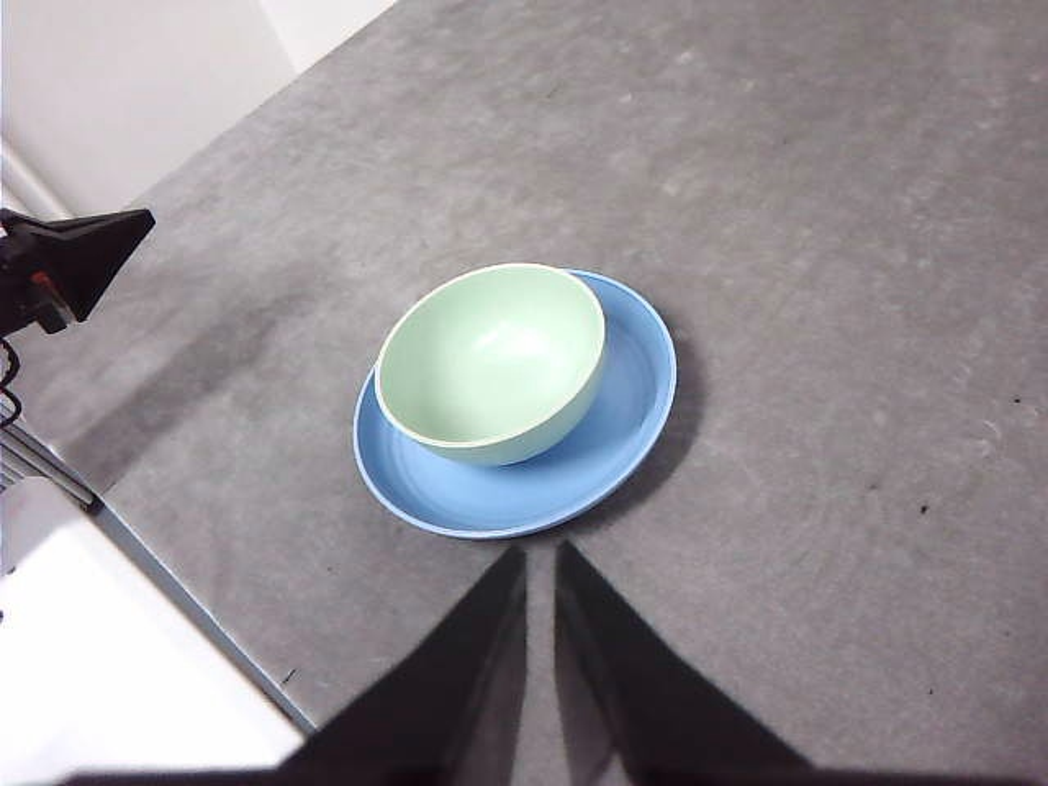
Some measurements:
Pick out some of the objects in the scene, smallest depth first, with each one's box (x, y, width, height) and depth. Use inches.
- blue plate: [354, 272, 322, 267], 17.0 in
- light green bowl: [375, 264, 229, 201], 18.6 in

